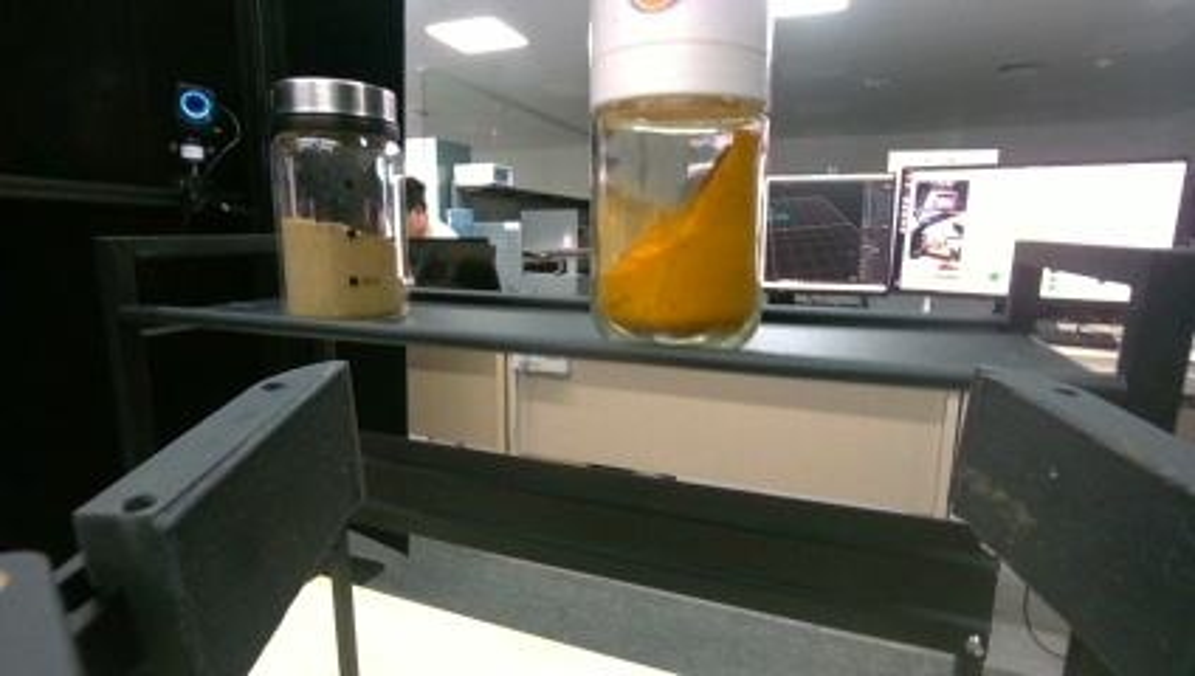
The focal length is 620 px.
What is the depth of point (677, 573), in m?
0.28
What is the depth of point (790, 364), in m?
0.17
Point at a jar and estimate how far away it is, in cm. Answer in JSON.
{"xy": [333, 147], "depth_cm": 26.1}
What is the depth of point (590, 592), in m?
1.67
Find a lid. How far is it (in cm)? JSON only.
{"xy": [669, 46], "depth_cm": 17.5}
